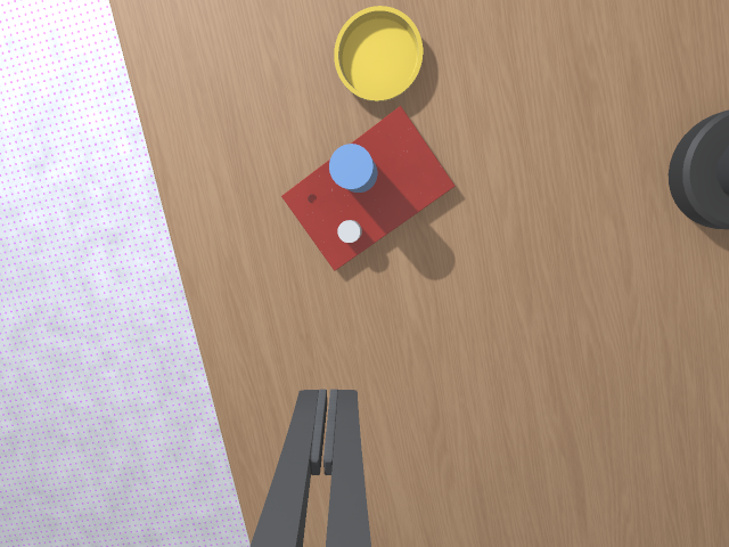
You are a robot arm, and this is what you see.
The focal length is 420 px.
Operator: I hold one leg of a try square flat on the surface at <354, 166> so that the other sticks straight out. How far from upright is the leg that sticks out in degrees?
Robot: 0 degrees.
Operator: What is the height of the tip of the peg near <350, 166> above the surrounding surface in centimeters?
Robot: 4.9 cm.
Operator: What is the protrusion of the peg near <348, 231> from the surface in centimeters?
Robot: 1.3 cm.
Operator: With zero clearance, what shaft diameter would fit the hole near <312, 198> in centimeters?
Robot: 0.8 cm.
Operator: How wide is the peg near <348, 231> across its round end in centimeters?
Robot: 1.8 cm.
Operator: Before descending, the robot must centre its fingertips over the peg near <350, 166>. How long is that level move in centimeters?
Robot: 8.8 cm.
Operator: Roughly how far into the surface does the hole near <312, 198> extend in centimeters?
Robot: 0.3 cm.
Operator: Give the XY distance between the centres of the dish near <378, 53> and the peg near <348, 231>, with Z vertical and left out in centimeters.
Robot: 13.8 cm.
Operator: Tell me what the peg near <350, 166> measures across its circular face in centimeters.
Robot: 3.1 cm.
